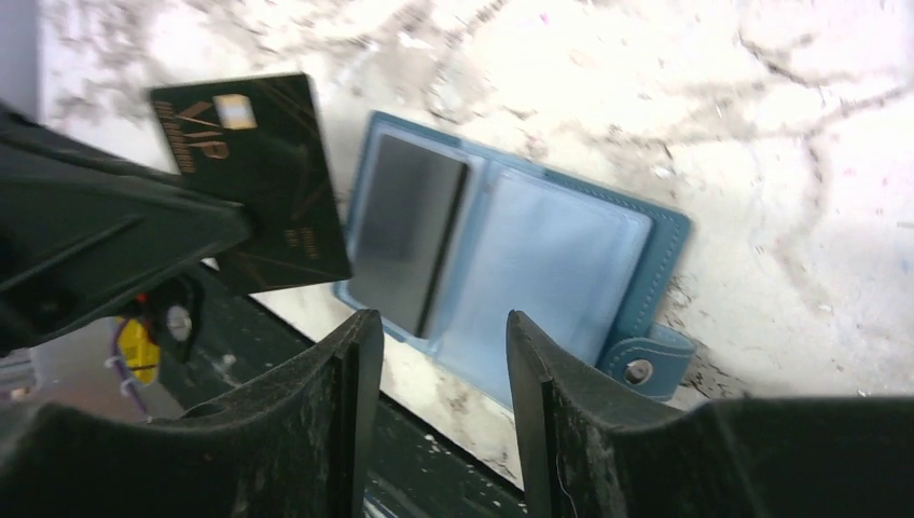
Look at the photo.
Would a gripper entering from the right border of the photo reach the dark card at (239, 124) sooner than one entering from the left border?
No

Pulling the dark card at (239, 124) toward the side edge of the photo it's farthest from: left or right?
Right

